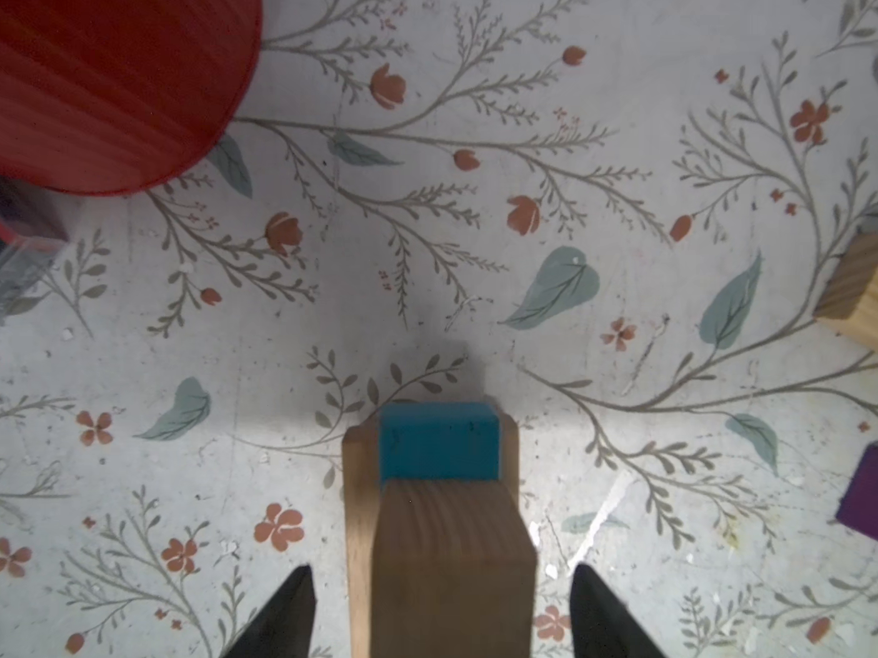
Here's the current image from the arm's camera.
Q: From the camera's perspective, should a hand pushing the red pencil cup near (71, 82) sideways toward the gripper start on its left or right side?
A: Left
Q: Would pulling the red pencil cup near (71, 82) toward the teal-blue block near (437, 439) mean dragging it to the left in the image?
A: No
